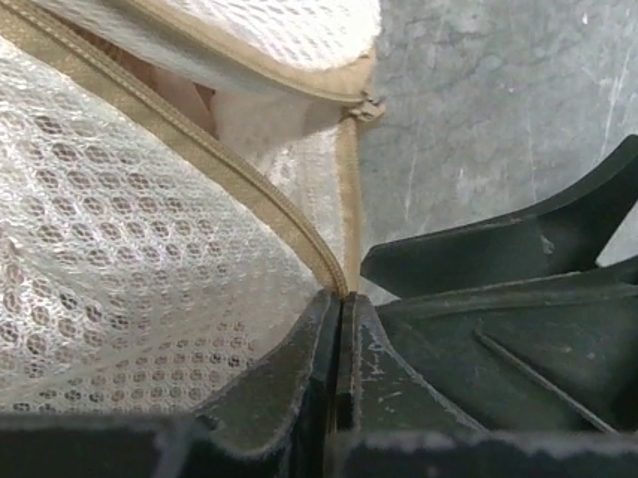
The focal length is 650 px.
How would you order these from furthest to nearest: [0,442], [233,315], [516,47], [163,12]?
[516,47], [233,315], [163,12], [0,442]

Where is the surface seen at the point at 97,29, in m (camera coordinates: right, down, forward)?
(-0.037, -0.035, 0.110)

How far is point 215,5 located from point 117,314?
0.059 metres

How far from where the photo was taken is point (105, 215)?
11.5 cm

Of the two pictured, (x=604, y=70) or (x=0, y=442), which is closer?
(x=0, y=442)

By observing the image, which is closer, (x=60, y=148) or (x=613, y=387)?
(x=60, y=148)

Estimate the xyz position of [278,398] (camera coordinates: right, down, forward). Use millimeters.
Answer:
(-5, 21, 86)

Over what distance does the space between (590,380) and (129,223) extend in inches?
4.85

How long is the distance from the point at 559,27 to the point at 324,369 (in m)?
0.316

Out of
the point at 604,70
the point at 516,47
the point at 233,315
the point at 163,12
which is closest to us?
the point at 163,12

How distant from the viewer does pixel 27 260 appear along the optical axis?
11.5 centimetres

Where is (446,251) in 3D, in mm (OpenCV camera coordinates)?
(48, 5, 237)

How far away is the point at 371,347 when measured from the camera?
0.106 metres

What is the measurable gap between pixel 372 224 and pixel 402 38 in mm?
85

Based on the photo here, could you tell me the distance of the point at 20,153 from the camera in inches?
4.31

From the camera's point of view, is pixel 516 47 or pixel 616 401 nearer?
pixel 616 401

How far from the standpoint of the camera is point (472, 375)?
0.175 metres

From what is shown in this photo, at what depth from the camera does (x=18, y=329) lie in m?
0.118

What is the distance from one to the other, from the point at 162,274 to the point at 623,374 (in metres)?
0.120

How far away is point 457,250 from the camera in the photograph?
236 millimetres

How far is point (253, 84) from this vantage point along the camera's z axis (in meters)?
0.127

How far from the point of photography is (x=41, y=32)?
0.105 meters

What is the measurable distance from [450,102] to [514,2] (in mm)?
71
